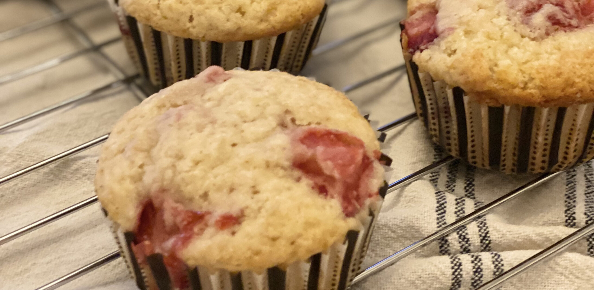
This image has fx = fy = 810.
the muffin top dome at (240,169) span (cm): 7.1
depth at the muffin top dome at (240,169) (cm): 20.2
